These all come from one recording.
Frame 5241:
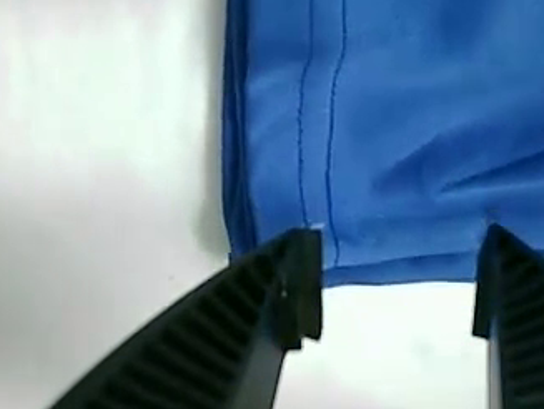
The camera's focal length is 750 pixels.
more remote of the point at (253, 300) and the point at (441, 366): The point at (441, 366)
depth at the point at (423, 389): 23.2 centimetres
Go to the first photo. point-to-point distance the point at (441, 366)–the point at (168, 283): 8.4 centimetres
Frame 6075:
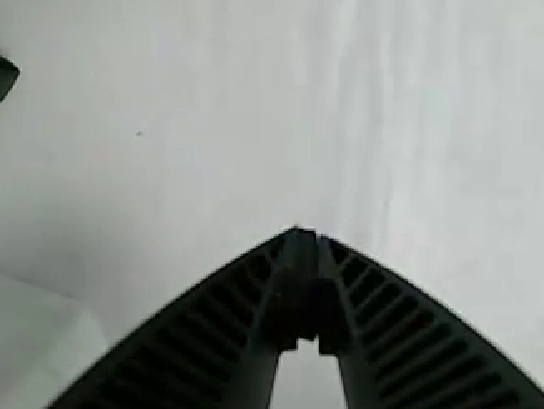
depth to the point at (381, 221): 21.9 centimetres
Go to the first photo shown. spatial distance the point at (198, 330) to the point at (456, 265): 10.4 centimetres
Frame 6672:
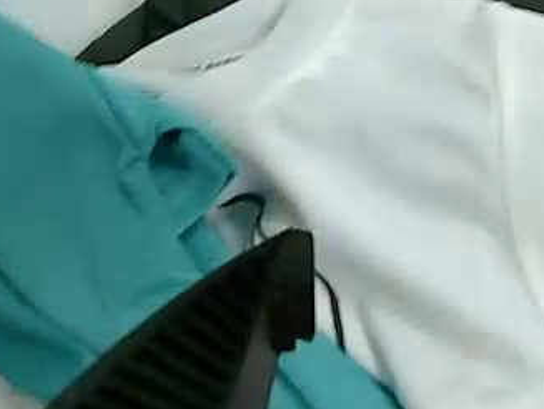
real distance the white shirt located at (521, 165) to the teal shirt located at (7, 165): 19.4 centimetres
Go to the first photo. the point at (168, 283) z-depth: 21.2 centimetres
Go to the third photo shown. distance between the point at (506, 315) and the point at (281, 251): 19.5 centimetres
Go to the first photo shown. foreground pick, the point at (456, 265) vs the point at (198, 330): The point at (198, 330)
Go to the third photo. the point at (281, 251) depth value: 12.4 centimetres
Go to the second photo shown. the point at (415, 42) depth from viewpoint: 19.3 centimetres
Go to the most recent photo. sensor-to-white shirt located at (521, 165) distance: 28.9 centimetres
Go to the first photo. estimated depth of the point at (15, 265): 21.1 centimetres
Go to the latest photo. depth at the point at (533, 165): 28.8 centimetres
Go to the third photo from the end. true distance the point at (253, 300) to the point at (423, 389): 13.1 centimetres
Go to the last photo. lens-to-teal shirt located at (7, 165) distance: 28.6 centimetres
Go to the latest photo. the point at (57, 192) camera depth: 28.4 centimetres
